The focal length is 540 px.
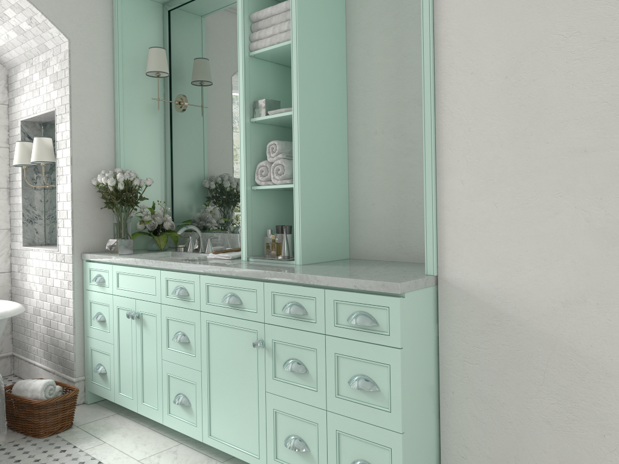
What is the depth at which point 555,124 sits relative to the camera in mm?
2079

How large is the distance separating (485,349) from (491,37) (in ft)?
4.32

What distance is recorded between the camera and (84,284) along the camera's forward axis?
13.3 ft

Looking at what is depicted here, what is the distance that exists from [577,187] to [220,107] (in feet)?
9.00

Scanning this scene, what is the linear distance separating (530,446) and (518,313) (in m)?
0.53

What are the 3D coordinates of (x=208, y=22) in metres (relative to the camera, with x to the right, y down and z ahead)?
(-0.78, -1.46, 4.16)

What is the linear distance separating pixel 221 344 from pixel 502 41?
2082 millimetres

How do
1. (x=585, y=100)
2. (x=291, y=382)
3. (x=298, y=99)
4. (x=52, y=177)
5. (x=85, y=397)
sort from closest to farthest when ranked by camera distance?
(x=585, y=100), (x=291, y=382), (x=298, y=99), (x=85, y=397), (x=52, y=177)

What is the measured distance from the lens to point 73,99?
403 centimetres

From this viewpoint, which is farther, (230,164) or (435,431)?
(230,164)

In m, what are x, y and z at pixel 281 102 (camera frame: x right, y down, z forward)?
(-0.18, -0.70, 3.49)

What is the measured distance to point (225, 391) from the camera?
9.72 feet

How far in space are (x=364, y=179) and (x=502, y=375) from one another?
1390 millimetres

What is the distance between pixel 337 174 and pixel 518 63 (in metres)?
1.29

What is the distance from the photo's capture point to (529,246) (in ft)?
7.06

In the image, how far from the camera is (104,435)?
11.4ft

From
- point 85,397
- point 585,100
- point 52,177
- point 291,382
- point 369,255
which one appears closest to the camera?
point 585,100

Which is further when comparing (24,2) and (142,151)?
(142,151)

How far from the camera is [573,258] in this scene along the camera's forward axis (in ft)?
6.70

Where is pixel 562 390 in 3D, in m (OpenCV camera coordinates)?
(0.98, 0.70, 2.08)

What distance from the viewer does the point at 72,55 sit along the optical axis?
403 centimetres

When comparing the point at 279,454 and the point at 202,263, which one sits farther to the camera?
the point at 202,263

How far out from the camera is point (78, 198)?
160 inches
